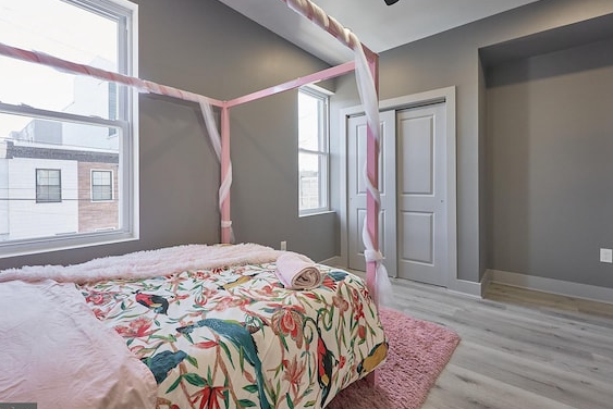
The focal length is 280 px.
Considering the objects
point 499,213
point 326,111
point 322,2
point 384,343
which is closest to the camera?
point 384,343

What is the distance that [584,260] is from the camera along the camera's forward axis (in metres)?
2.71

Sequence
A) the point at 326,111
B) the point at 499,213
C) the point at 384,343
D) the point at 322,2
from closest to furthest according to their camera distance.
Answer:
the point at 384,343
the point at 322,2
the point at 499,213
the point at 326,111

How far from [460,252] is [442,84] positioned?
1776 mm

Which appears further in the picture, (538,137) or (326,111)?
(326,111)

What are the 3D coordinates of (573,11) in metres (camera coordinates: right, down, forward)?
(2.24, -1.62, 2.30)

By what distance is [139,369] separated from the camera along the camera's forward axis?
0.75 m

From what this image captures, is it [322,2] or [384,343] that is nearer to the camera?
[384,343]

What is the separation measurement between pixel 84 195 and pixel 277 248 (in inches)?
68.6

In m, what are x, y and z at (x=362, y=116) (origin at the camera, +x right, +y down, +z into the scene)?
(0.72, -1.13, 3.61)

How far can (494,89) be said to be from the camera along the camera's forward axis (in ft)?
10.2

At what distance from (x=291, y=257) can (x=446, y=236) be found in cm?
211

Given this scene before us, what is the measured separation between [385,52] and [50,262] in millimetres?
3638

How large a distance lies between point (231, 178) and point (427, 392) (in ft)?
6.59

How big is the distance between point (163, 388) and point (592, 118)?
3.82 meters

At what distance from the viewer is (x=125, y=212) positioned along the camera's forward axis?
208 cm

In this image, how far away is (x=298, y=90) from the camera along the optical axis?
337cm

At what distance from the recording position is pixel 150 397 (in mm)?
723

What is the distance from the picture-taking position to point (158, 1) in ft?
6.88

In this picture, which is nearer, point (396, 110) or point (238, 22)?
point (238, 22)

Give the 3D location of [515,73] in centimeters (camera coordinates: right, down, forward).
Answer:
(225, -141, 298)

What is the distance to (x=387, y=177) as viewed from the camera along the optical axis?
3.41 m

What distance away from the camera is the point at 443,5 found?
2.48 meters
